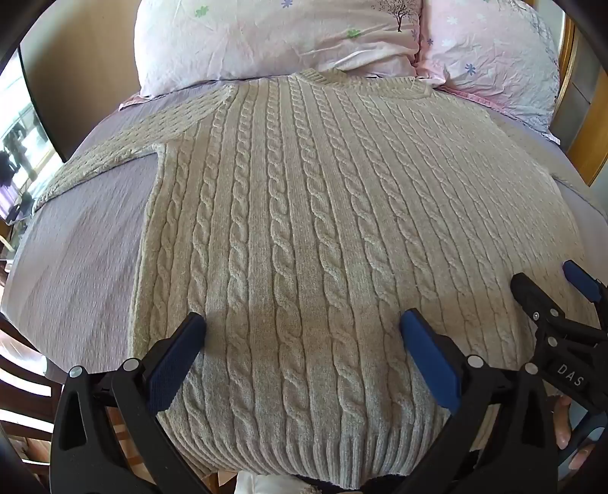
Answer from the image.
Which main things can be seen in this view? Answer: sweater, bed, pillows, gripper jaws
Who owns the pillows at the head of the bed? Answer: The photo can't tell who owns the pillows.
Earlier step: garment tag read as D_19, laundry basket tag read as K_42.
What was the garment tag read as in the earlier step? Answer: D_19
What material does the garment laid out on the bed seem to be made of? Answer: wool
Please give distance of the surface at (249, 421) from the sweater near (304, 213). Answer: 0.119 meters
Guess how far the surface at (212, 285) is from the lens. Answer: 0.118 meters
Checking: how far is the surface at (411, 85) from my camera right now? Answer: 0.283 meters
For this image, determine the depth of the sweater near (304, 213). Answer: 0.143 meters
